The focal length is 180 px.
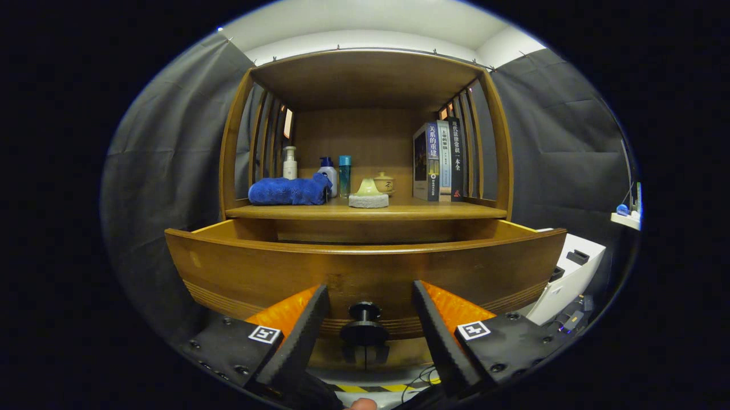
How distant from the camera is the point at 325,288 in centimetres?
13.9

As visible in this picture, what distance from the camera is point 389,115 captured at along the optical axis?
1.979 feet

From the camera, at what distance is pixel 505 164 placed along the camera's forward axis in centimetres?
27.2

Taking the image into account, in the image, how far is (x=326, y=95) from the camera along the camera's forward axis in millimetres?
468

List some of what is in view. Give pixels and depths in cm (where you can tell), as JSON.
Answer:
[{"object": "bench", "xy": [365, 212], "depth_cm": 29.7}, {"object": "drawer knob", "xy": [364, 322]}]

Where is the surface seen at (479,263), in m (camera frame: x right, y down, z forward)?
(0.105, 0.063, 0.145)

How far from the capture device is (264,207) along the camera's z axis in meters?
0.337

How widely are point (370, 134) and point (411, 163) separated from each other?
19.1cm

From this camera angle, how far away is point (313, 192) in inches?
14.61

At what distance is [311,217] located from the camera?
0.938 feet

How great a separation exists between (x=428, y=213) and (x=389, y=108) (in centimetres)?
52.4

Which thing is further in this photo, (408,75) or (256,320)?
(408,75)

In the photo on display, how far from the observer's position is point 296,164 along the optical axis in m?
0.561

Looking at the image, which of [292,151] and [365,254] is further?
[292,151]

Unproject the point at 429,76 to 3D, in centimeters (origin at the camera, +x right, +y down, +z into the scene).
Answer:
(15.6, -39.1, 33.9)

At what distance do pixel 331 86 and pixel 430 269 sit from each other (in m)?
0.557

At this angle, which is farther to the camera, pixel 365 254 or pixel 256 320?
pixel 365 254

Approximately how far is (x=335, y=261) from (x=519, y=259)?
19.8cm
